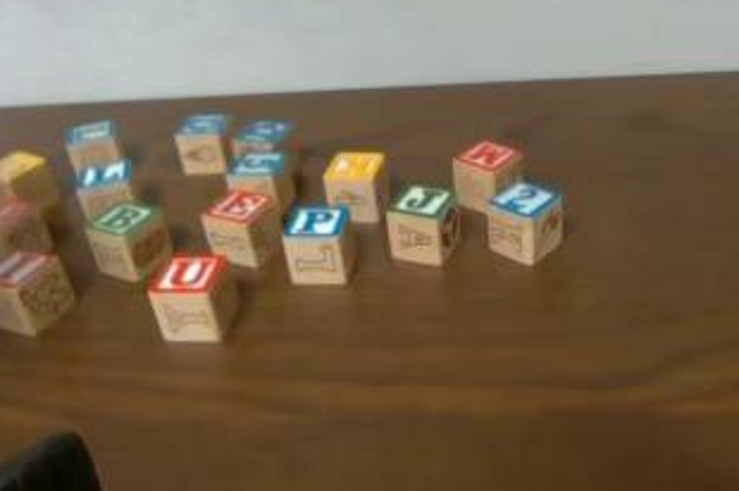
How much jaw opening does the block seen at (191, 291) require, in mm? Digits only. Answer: 40
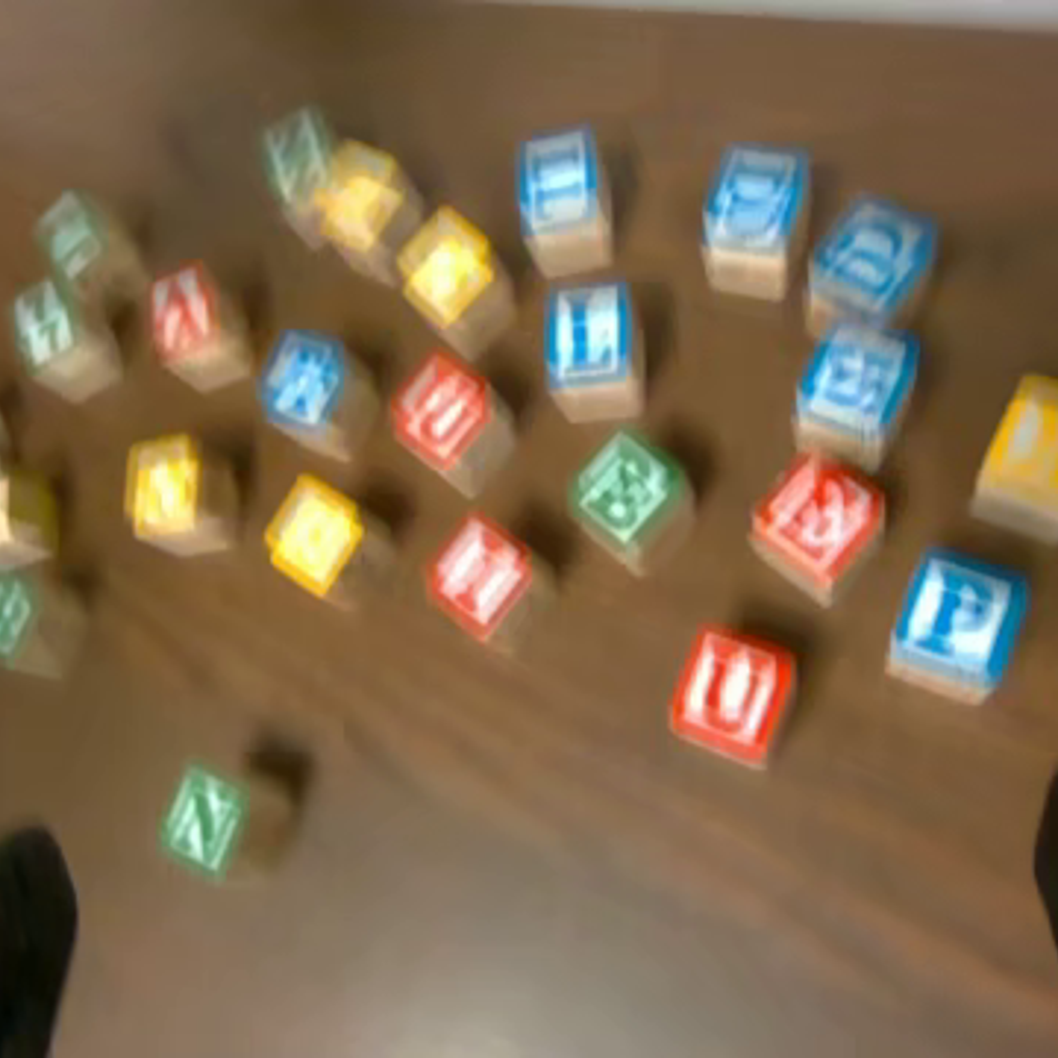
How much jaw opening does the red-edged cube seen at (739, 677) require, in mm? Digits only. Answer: 32
